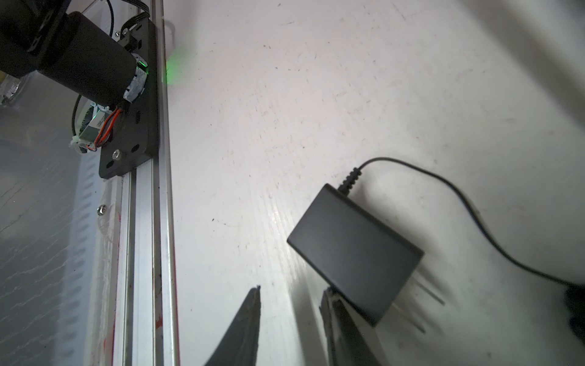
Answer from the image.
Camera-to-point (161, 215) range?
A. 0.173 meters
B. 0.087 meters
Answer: A
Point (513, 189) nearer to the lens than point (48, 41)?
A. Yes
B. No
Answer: A
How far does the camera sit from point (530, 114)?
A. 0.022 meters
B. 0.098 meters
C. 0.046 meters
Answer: B
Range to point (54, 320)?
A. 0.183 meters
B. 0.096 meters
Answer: A
